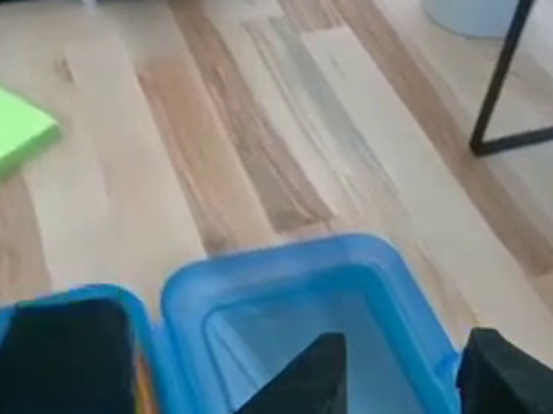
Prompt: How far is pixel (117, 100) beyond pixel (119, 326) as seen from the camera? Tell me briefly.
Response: How much farther pixel (117, 100) is than pixel (119, 326) from the camera: 27.4 centimeters.

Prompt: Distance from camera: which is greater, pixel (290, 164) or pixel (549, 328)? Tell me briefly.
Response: When pixel (290, 164) and pixel (549, 328) are compared by camera distance, the farther is pixel (290, 164).

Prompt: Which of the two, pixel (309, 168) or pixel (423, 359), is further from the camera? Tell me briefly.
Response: Of pixel (309, 168) and pixel (423, 359), the one with the larger depth is pixel (309, 168).

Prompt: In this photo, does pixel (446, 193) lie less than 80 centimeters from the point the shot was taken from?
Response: yes

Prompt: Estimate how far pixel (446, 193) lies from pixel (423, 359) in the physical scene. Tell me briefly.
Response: A string stretched from pixel (423, 359) to pixel (446, 193) would measure 13.5 centimeters.

